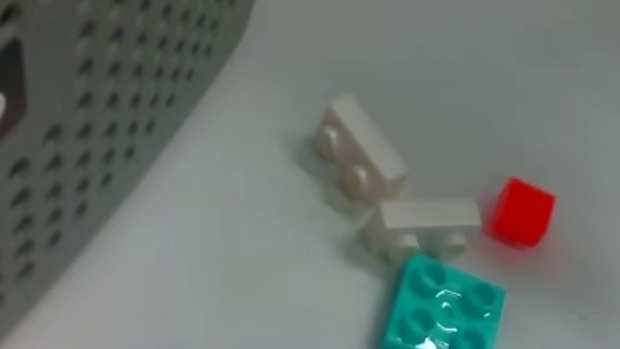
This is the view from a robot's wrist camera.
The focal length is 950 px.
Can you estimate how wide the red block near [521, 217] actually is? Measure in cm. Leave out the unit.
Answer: 1.6
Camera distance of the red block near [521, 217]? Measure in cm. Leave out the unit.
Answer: 29.7
